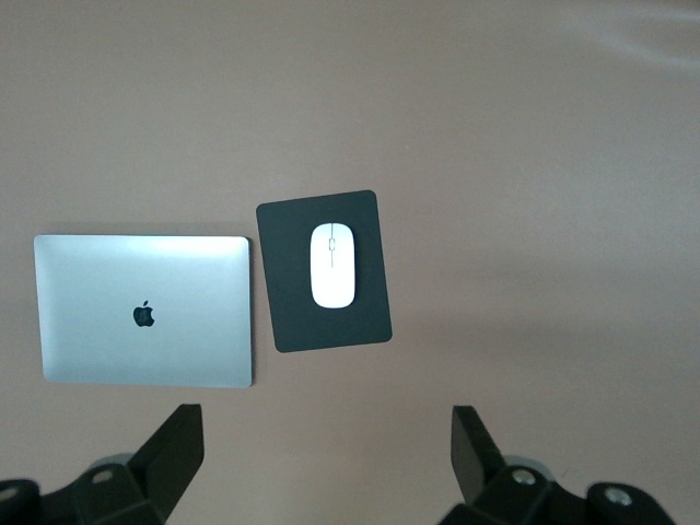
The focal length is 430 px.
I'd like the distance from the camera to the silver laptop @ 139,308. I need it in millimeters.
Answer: 585 mm
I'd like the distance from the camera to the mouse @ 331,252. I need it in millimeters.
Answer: 557 mm
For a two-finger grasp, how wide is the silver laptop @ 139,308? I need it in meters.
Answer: 0.209 m
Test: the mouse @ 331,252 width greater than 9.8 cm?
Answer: Nope
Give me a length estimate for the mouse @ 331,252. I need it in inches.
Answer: 4.4 in
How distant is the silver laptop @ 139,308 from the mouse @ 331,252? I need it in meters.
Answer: 0.281 m
